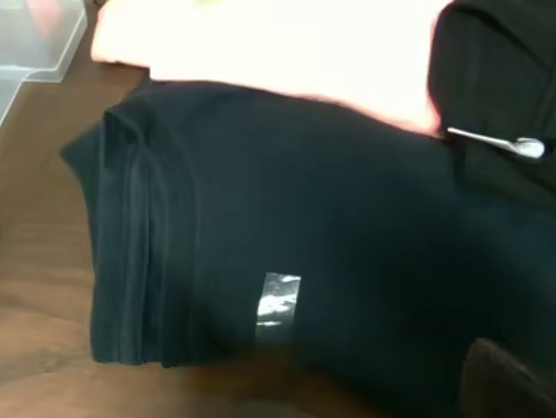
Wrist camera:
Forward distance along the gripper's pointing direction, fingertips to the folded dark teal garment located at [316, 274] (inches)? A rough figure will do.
3 inches
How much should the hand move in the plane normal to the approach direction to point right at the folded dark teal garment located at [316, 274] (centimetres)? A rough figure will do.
3 centimetres right and 2 centimetres down
